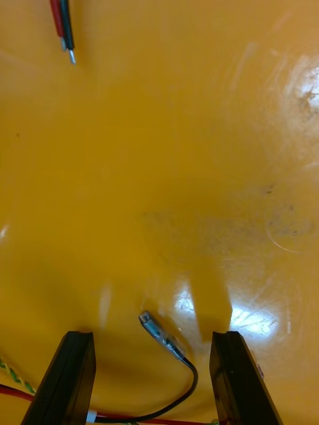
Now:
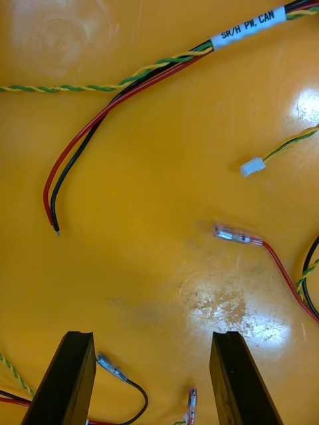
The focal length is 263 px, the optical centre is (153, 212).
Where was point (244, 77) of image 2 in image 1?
out of view
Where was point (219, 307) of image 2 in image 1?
out of view
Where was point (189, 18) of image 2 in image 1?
out of view
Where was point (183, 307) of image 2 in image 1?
[266, 231]
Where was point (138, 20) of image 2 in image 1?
out of view
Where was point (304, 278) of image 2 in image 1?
out of view
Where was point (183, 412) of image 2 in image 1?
hidden
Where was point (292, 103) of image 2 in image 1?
out of view
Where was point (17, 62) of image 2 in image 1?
out of view
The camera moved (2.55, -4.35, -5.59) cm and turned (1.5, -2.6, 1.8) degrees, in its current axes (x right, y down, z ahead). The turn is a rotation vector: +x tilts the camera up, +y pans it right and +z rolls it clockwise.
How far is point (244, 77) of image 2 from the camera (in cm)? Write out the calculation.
Match in image 1: out of view, so can't triangulate
Depth ≈ 9.8 cm
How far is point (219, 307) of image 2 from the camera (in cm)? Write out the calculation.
Match in image 1: out of view, so can't triangulate
Depth ≈ 14.0 cm
